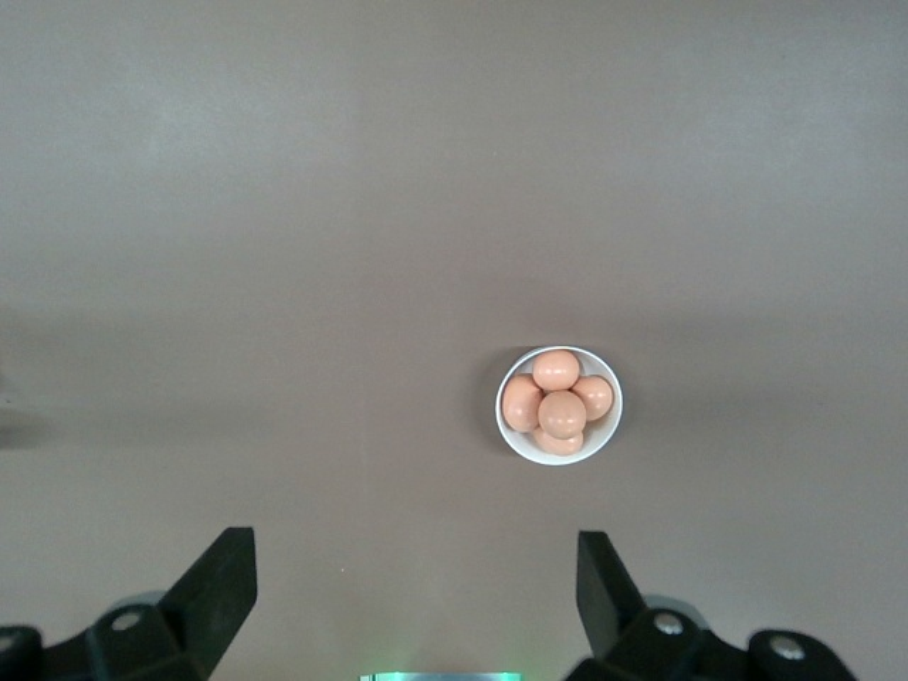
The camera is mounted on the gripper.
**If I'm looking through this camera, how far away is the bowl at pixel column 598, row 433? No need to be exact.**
53 centimeters

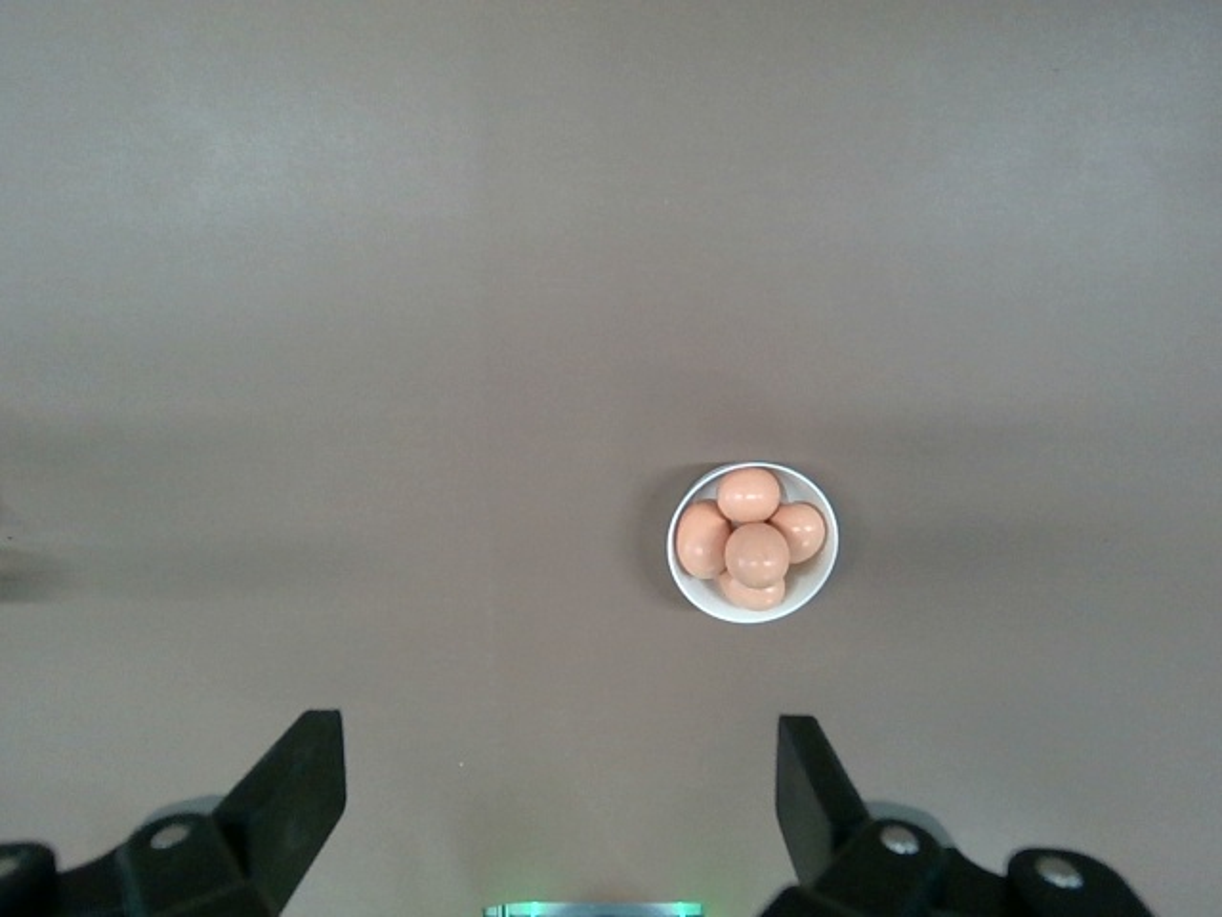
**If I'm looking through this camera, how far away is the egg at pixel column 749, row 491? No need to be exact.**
50 centimeters

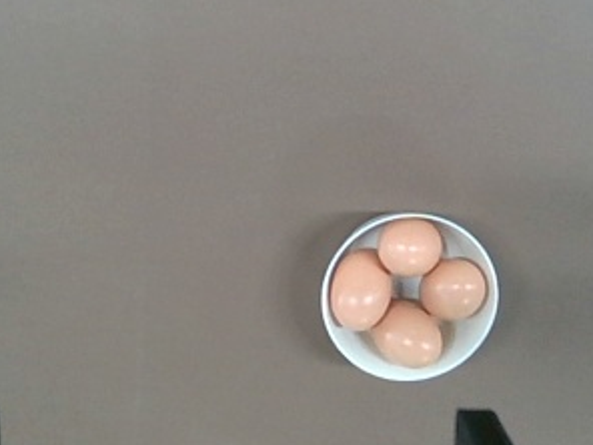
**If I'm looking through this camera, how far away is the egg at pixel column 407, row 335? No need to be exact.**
51 centimeters

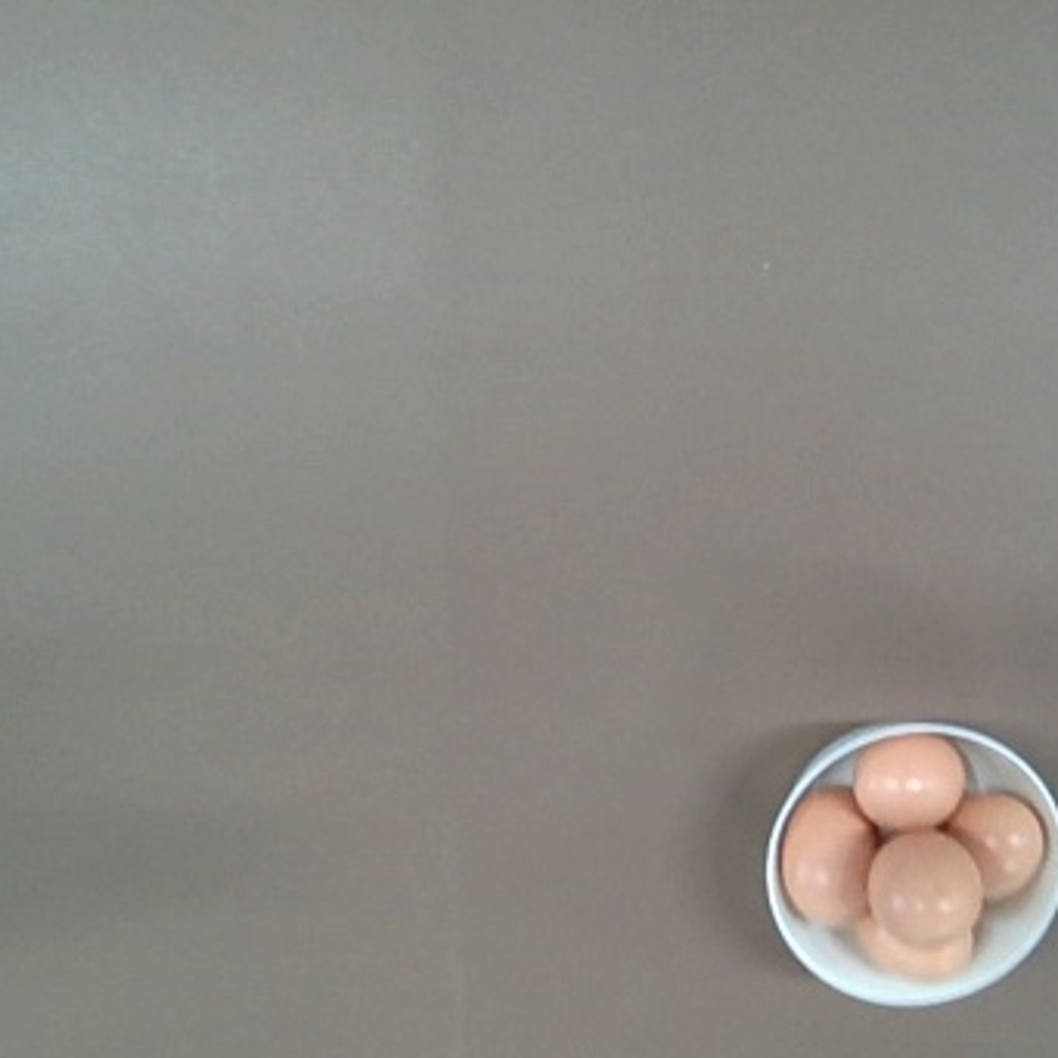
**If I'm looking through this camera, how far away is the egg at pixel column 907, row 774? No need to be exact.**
46 centimeters

